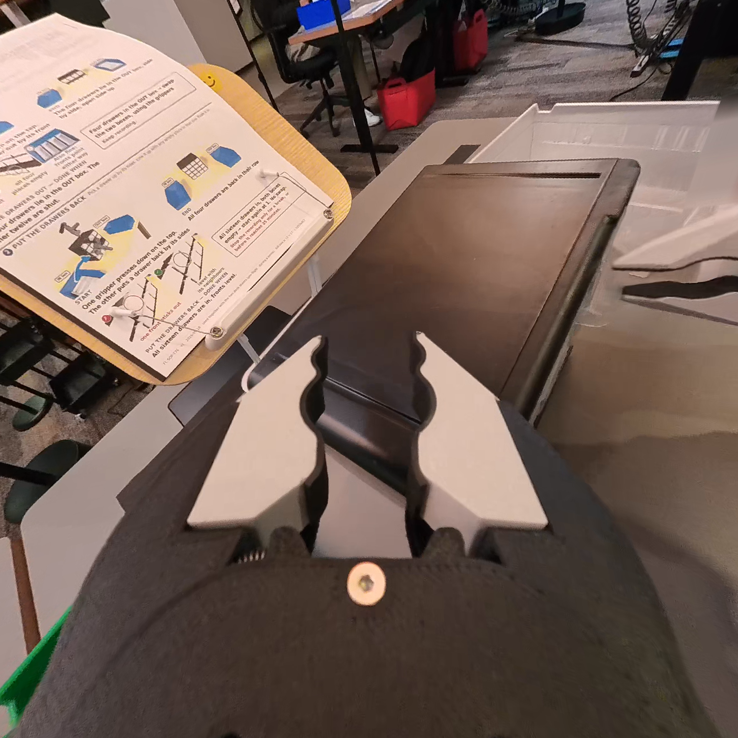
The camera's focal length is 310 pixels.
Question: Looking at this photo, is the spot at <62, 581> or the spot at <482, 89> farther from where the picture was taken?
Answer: the spot at <482, 89>

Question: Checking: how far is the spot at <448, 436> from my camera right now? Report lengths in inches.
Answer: 3.2 inches

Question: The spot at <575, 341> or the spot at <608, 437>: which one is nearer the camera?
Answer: the spot at <608, 437>

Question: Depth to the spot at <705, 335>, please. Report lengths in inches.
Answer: 13.2 inches

